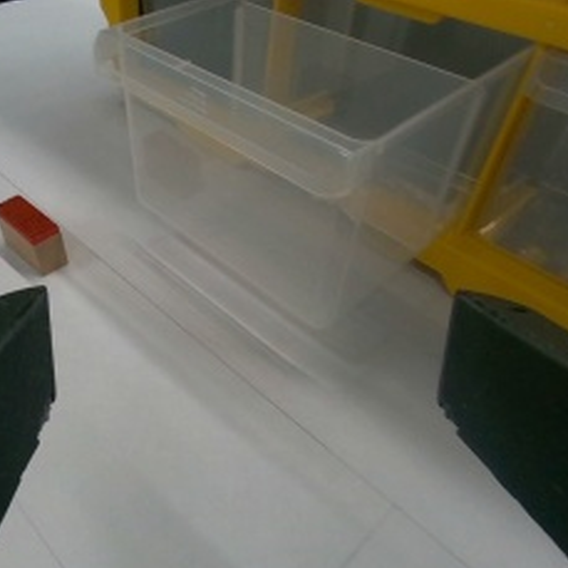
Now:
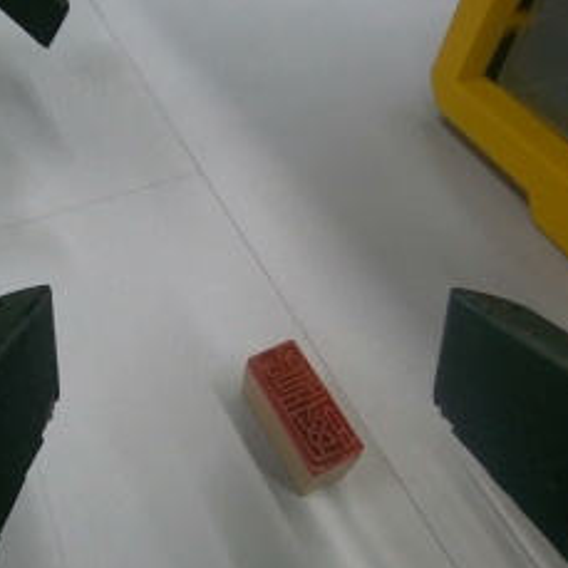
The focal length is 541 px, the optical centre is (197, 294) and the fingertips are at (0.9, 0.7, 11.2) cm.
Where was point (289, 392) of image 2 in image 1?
[17, 214]
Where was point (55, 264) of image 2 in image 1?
out of view
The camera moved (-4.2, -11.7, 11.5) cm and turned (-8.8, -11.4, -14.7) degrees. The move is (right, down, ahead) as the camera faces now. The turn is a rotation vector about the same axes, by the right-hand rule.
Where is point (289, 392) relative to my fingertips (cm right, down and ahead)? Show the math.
In image 1: (17, 214)
Lens distortion: small
Without the rotation = (17, 214) rotated by (8.8, 11.4, 14.7) degrees = (161, 102)
Parallax in y = 102 − 392 = -290 px
Pixels from centre = 102 − 294 = -192 px
Depth = (focal length × move down − pixels from centre × move ahead) ÷ parallax = (541 × (-11.7) − (-192) × 11.5) ÷ (-290) = (-6329.7 − (-2208)) ÷ (-290) = -4121.7 ÷ (-290) = 14.2 cm
Right of the camera = (x − centre x) × depth ÷ focal length = (289 − 197) × 14.2 ÷ 541 = 2.4 cm
Down from the camera = (y − centre y) × depth ÷ focal length = (392 − 294) × 14.2 ÷ 541 = 2.6 cm
Offset = (right, down, depth) − fingertips = (2.4, 2.6, 14.2) − (0.9, 0.7, 11.2) = (1.5, 1.9, 3.0) cm
Between the fingers? no
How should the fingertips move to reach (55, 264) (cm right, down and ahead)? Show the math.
In image 1: out of view, so can't triangulate
Estimated depth ≈ 19.4 cm
Right of the camera = (x − centre x) × depth ÷ focal length = (55 − 197) × 19.4 ÷ 541 = -5.1 cm
Down from the camera = (y − centre y) × depth ÷ focal length = (264 − 294) × 19.4 ÷ 541 = -1.1 cm
Offset = (right, down, depth) − fingertips = (-5.1, -1.1, 19.4) − (0.9, 0.7, 11.2) = (-6.0, -1.8, 8.2) cm
Between the fingers? no
